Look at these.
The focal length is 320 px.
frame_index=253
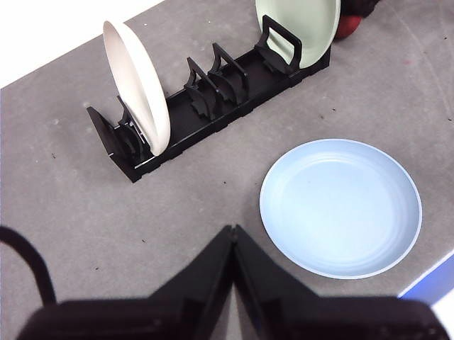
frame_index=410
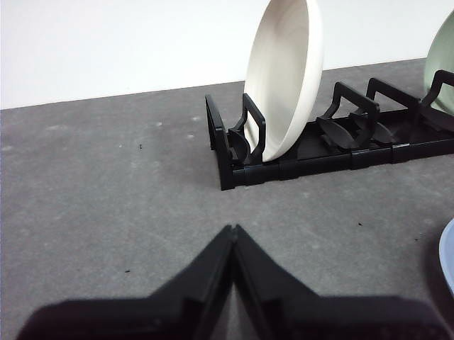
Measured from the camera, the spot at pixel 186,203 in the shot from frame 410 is 359mm away.
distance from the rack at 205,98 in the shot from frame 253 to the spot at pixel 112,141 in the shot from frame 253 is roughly 171mm
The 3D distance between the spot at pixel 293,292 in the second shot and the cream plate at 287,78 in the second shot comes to 346mm.
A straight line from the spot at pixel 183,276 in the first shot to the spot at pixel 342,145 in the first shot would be 422mm long.
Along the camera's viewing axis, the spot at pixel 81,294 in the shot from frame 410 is 265mm out.
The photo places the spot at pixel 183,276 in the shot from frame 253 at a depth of 89mm.
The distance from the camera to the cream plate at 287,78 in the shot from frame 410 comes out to 391mm.
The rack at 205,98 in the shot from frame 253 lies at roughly 560mm from the camera.
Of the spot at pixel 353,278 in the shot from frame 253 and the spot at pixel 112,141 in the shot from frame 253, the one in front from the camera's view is the spot at pixel 353,278 in the shot from frame 253.
